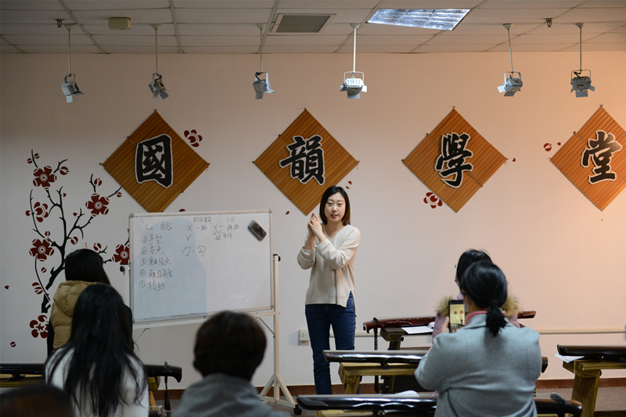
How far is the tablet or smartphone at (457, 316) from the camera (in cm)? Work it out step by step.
Opposite edges: (453, 299), (454, 332)
Physical size parallel to the image plane ~ 13.8 cm
Size in the image = sqrt((454 - 453)**2 + (332 - 299)**2) = 33 px
Focal length ~ 1210 px
Distance = focal length * physical size / size in the image = 1210 * 13.8 / 33 = 506.0 cm
